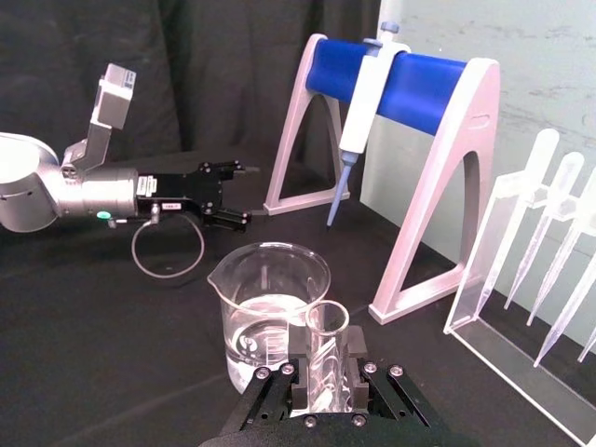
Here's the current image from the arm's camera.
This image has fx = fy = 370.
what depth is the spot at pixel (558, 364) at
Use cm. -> It's roughly 37.7 cm from the lens.
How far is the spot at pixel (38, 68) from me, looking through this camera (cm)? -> It's 65.7 cm away.
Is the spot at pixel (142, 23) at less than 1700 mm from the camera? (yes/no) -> Yes.
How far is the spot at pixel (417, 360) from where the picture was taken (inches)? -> Roughly 14.9 in.
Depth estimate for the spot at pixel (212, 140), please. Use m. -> Somewhere near 0.890 m.
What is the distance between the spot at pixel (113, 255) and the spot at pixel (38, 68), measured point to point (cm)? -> Somewhere around 41.8 cm.
